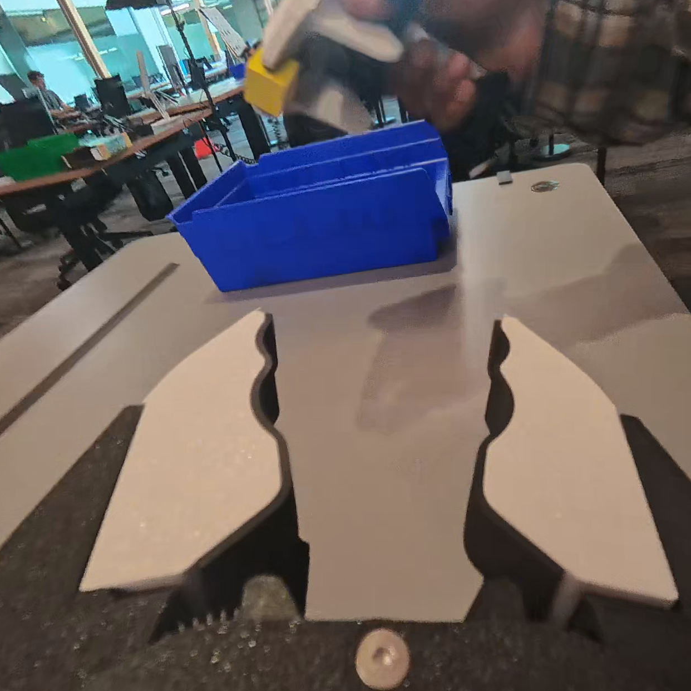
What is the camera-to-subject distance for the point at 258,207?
468 millimetres

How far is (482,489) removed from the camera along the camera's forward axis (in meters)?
0.072

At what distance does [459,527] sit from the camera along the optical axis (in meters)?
0.231

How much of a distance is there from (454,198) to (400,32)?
0.381 metres

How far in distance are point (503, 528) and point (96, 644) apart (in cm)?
5.5

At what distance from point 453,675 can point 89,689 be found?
0.038 meters

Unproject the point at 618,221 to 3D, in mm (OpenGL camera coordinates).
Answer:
(287, 129, -438)

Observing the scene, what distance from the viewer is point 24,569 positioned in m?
0.065

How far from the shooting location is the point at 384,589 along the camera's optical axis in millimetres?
218

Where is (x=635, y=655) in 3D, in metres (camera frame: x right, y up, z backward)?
(0.035, -0.037, -0.050)

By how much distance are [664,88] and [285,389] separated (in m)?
0.332

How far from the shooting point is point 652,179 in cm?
212.6

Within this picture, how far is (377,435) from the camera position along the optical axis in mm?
301

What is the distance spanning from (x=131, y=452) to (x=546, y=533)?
7.0 cm

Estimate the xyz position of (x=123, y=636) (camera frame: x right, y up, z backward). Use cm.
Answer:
(-2.6, -3.5, -5.7)

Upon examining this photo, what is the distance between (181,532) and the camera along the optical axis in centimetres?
6.8

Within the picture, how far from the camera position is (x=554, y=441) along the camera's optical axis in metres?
0.079
